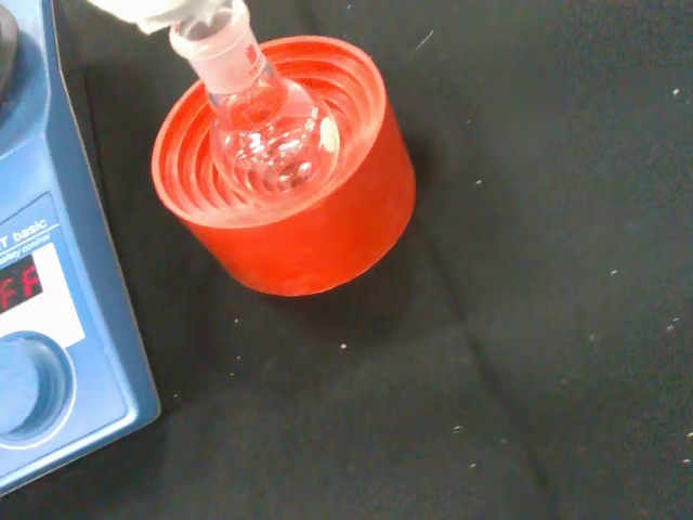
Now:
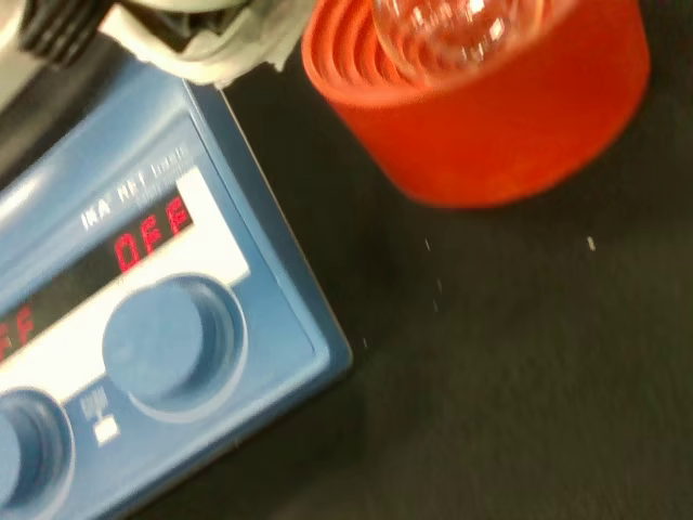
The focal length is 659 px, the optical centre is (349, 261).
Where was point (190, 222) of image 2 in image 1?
[40, 290]
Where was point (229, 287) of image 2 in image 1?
[64, 348]
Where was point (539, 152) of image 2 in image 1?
[322, 270]
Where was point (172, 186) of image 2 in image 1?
[29, 256]
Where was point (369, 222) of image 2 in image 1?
[198, 292]
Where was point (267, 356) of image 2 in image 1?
[88, 409]
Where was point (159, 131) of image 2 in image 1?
[24, 205]
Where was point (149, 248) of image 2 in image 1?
[5, 305]
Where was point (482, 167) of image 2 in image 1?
[280, 274]
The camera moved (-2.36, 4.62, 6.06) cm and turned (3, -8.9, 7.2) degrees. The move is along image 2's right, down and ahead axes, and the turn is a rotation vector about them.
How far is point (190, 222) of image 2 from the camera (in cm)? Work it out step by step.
Same point in image 1: (40, 290)
Lens distortion: small
With the camera's turn undone = (40, 290) rotated by (-3, 8.9, -7.2) degrees = (164, 352)
Parallax in y = 352 - 222 = 130 px
Pixels from centre = 352 - 261 = 91 px
Depth = (focal length * move down - pixels from centre * move ahead) / parallax = (659 * 4.62 - 91 * 6.06) / 130 = (3044.58 - 551.46) / 130 = 2493.12 / 130 = 19.2 cm
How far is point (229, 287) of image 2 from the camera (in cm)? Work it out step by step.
Same point in image 1: (64, 348)
Lens distortion: small
With the camera's turn undone = (64, 348) rotated by (-3, 8.9, -7.2) degrees = (191, 405)
Parallax in y = 405 - 287 = 118 px
Pixels from centre = 405 - 261 = 144 px
Depth = (focal length * move down - pixels from centre * move ahead) / parallax = (659 * 4.62 - 144 * 6.06) / 118 = (3044.58 - 872.64) / 118 = 2171.94 / 118 = 18.4 cm
